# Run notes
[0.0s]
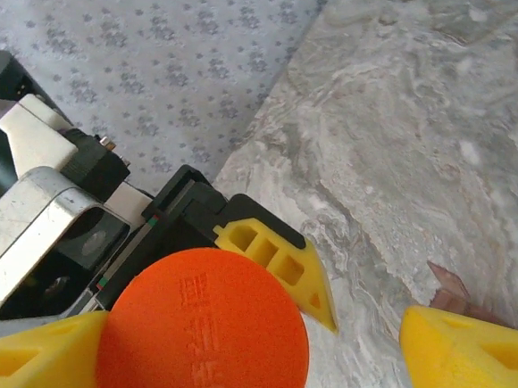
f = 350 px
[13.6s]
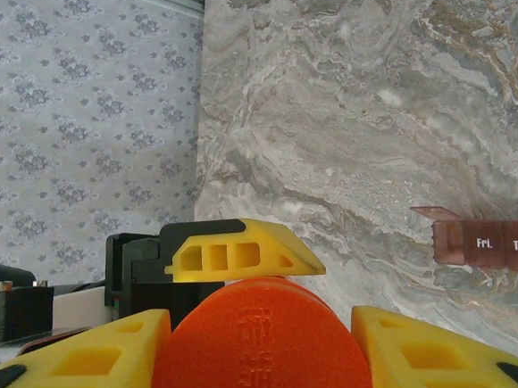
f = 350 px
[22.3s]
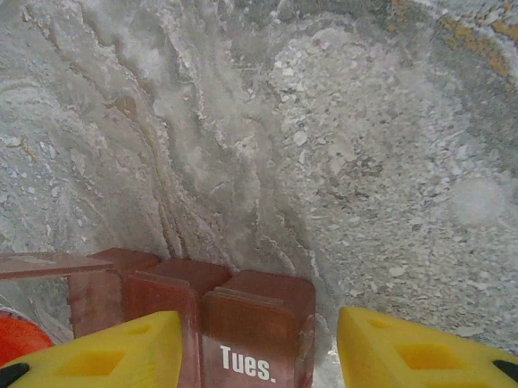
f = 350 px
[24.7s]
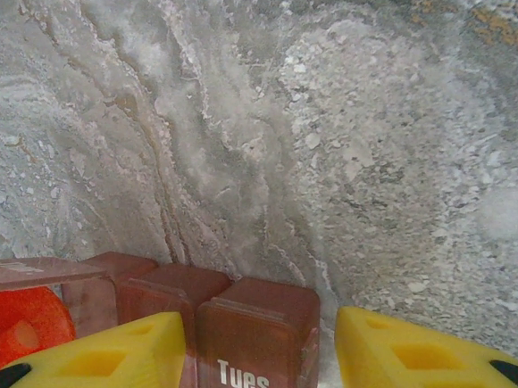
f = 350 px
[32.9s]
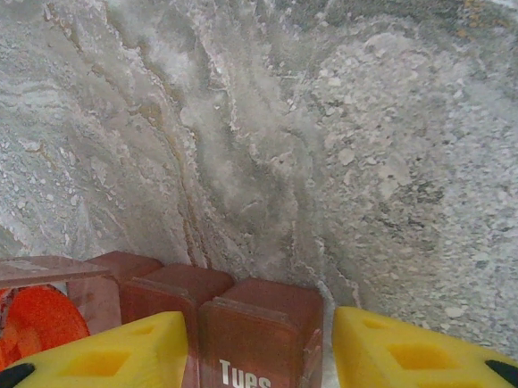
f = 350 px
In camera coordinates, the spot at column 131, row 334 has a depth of 76 mm.
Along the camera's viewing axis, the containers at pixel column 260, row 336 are 82 mm out.
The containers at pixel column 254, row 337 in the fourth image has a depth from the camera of 85 mm.
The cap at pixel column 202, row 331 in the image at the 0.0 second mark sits 81 mm from the camera.
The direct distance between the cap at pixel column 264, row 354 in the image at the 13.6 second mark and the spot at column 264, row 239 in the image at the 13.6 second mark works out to 67 mm.
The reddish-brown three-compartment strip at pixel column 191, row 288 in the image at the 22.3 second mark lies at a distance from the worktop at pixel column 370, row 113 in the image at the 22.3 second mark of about 68 mm.
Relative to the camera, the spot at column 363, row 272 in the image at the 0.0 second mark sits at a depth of 387 mm.
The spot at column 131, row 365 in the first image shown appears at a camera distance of 79 mm.
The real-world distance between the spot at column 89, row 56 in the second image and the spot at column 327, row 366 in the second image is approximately 719 mm.
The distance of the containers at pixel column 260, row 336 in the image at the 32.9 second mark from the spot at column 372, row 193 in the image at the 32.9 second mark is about 45 mm.
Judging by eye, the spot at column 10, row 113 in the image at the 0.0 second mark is 118 mm from the camera.
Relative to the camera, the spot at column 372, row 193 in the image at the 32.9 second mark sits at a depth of 88 mm.
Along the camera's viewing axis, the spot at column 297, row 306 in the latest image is 88 mm out.
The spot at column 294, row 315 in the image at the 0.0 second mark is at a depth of 84 mm.
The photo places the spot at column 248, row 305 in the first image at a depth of 84 mm.
